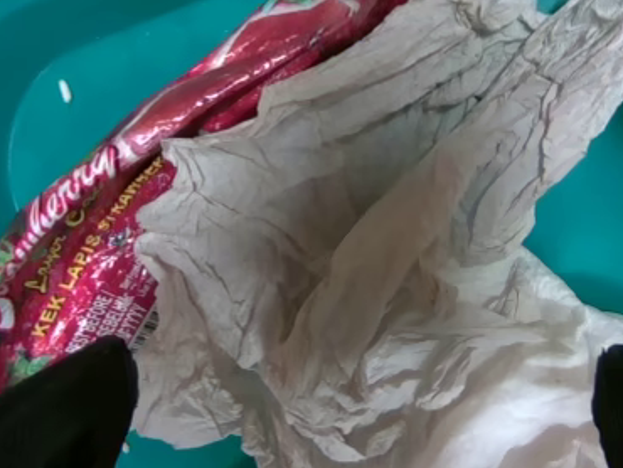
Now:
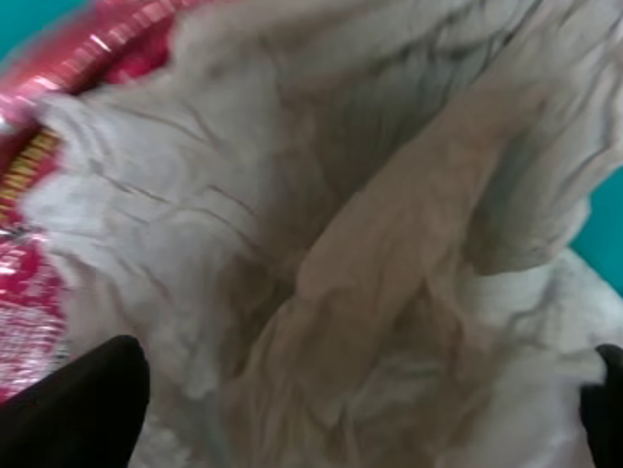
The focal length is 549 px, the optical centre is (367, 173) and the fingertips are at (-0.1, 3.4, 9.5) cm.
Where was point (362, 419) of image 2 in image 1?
[373, 375]
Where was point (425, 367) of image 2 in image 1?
[420, 335]
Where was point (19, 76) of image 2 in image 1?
[148, 123]
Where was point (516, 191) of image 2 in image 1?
[481, 204]
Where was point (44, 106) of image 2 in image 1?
[165, 144]
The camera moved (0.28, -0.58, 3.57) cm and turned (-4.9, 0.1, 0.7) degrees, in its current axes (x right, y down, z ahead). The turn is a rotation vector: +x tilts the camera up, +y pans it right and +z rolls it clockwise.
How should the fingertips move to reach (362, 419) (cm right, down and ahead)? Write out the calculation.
Match in image 1: (373, 375)
Lens distortion: small
With the camera's turn undone = (373, 375) rotated by (4.9, -0.1, -0.7) degrees = (374, 323)
Disparity in y = 323 − 419 = -96 px
Pixels from centre = 323 − 173 = 150 px
Depth = (focal length × move down − pixels from centre × move ahead) / disparity = (549 × (-0.58) − 150 × 3.57) / (-96) = (-318.42 − 535.5) / (-96) = -853.92 / (-96) = 8.9 cm
Right of the camera = (x − centre x) × depth / focal length = (362 − 367) × 8.9 / 549 = -0.1 cm
Down from the camera = (y − centre y) × depth / focal length = (419 − 173) × 8.9 / 549 = 4.0 cm
From the fingertips = (right, down, depth) − fingertips = (-0.1, 4.0, 8.9) − (-0.1, 3.4, 9.5) = (0.0, 0.6, -0.6) cm
Between the fingers? yes
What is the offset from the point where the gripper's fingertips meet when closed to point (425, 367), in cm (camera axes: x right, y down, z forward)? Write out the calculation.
Match in image 1: (420, 335)
Lens distortion: small
With the camera's turn undone = (420, 335) rotated by (4.9, -0.1, -0.7) degrees = (420, 284)
Disparity in y = 284 − 367 = -83 px
Pixels from centre = 284 − 173 = 111 px
Depth = (focal length × move down − pixels from centre × move ahead) / disparity = (549 × (-0.58) − 111 × 3.57) / (-83) = (-318.42 − 396.27) / (-83) = -714.69 / (-83) = 8.6 cm
Right of the camera = (x − centre x) × depth / focal length = (425 − 367) × 8.6 / 549 = 0.9 cm
Down from the camera = (y − centre y) × depth / focal length = (367 − 173) × 8.6 / 549 = 3.0 cm
From the fingertips = (right, down, depth) − fingertips = (0.9, 3.0, 8.6) − (-0.1, 3.4, 9.5) = (1.0, -0.4, -0.9) cm
Between the fingers? yes
